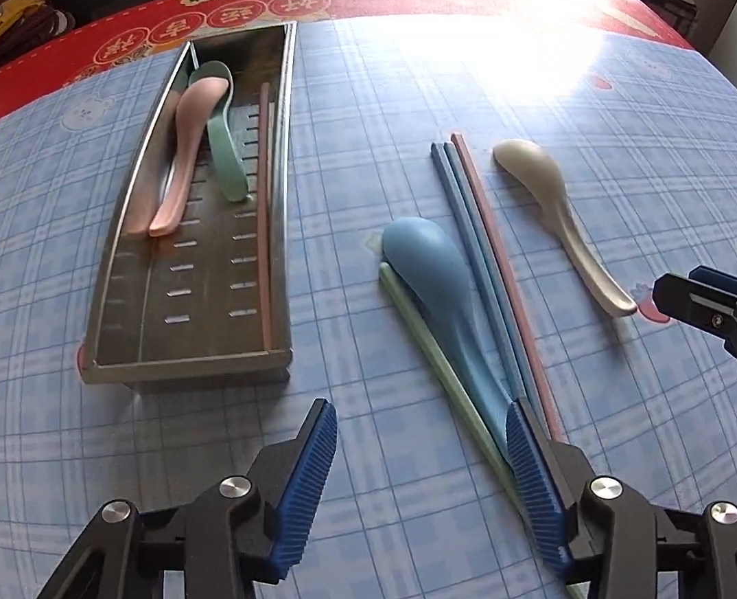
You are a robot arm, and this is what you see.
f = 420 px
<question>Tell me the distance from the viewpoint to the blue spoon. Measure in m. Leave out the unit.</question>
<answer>0.199</answer>
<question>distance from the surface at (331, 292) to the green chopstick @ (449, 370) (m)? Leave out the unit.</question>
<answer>0.071</answer>
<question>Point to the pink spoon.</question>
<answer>(182, 150)</answer>
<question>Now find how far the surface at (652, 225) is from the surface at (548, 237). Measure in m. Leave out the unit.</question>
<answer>0.089</answer>
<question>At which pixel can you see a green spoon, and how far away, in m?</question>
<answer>(223, 143), 0.239 m</answer>
